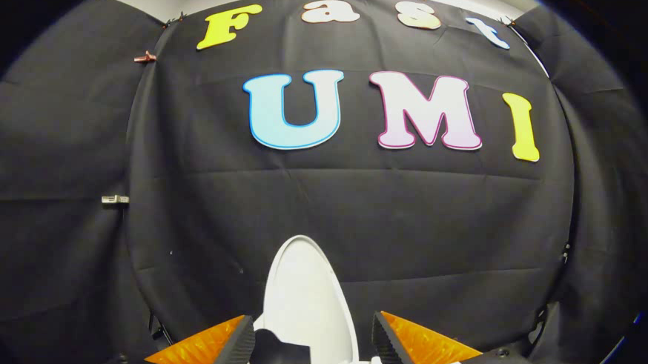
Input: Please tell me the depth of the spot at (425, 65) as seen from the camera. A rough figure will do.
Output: approx. 74cm
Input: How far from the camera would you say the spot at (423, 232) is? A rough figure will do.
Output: approx. 68cm
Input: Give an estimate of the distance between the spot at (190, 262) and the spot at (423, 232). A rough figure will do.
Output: approx. 79cm
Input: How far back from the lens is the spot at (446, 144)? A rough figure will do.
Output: approx. 71cm
